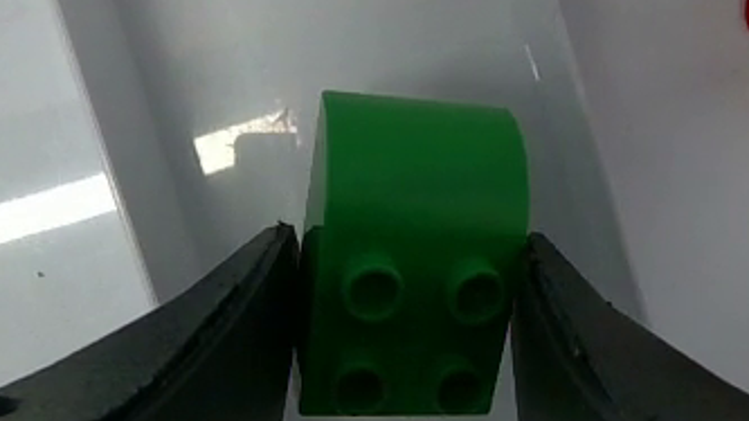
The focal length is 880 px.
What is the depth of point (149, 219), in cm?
16.0
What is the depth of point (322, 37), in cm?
18.1
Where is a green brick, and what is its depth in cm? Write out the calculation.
Pixel: (419, 208)
Edge pixels: (409, 414), (420, 101)
Size in pixels = sqrt((420 - 409)**2 + (414 - 101)**2) = 313 px
True size ~ 4.9 cm
Distance = focal length * true size / size in pixels = 880 * 4.9 / 313 = 13.8 cm
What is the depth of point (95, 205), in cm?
18.1
